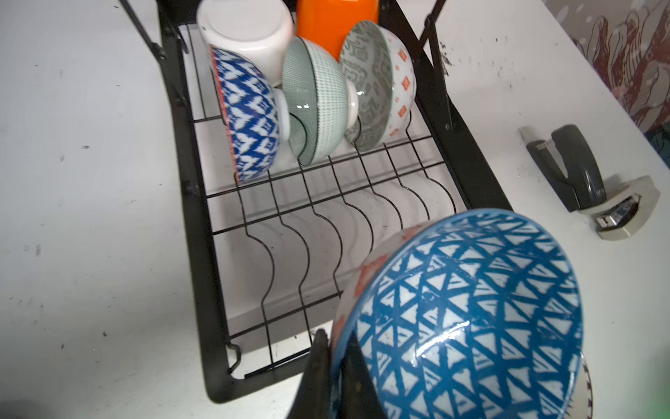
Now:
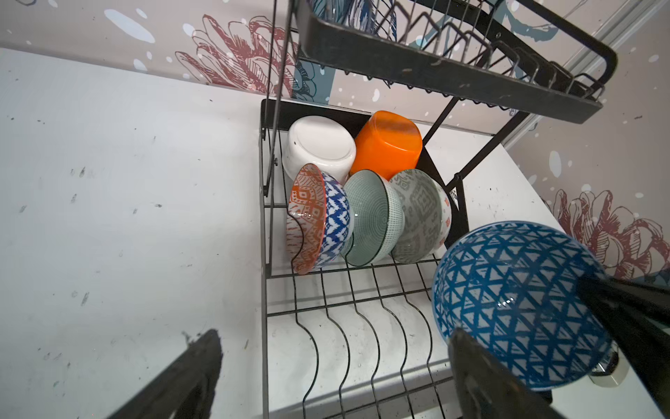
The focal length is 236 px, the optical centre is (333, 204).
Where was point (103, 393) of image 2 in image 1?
[73, 320]
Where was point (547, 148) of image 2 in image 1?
out of view
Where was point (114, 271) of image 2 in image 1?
[54, 219]
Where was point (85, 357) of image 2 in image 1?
[49, 295]
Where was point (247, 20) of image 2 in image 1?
out of view
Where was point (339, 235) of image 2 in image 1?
[248, 127]
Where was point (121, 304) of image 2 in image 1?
[69, 247]
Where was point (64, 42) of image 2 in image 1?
out of view
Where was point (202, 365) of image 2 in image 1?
on the gripper
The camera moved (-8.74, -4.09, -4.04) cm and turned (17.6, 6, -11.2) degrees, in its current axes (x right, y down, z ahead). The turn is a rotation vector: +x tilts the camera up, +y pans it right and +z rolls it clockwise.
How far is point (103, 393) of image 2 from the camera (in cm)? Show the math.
In image 1: (73, 320)
Lens distortion: small, but non-square pixels can throw off triangulation
Depth ≈ 19.8 cm
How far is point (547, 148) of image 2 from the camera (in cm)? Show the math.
In image 1: out of view, so can't triangulate
Depth ≈ 63.5 cm
